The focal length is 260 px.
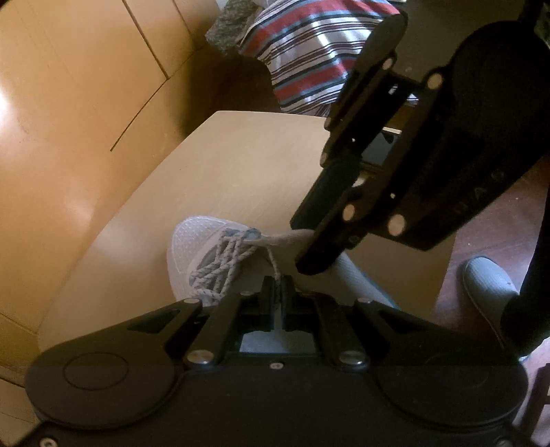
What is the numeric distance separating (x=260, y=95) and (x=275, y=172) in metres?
0.860

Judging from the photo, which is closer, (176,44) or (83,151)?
(83,151)

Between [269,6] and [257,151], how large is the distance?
0.402 metres

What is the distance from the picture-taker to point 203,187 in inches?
14.84

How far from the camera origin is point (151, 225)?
36.4 cm

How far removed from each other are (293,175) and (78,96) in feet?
1.588

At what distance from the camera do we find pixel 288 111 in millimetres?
611

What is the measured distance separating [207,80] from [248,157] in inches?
33.10

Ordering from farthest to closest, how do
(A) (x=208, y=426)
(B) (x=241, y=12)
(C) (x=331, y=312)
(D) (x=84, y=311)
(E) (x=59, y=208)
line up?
(B) (x=241, y=12) > (E) (x=59, y=208) > (D) (x=84, y=311) > (C) (x=331, y=312) > (A) (x=208, y=426)

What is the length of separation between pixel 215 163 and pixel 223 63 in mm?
1120

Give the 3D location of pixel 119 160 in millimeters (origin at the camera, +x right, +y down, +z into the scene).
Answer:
(-360, -141, 498)

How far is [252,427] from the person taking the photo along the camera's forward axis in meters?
0.037

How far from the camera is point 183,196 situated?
14.99 inches

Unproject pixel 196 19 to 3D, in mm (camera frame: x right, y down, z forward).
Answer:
(-397, -1000, 929)

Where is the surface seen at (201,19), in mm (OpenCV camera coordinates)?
(-390, -1055, 984)

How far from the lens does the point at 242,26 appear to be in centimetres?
78.8

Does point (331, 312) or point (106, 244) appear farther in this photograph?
point (106, 244)

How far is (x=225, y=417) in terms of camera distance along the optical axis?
0.040 metres

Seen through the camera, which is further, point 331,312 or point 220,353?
point 331,312

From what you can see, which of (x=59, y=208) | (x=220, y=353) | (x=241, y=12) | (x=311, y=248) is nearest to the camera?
(x=220, y=353)

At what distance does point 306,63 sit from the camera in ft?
1.637

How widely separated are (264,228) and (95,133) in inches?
17.46

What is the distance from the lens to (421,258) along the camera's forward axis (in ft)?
0.700
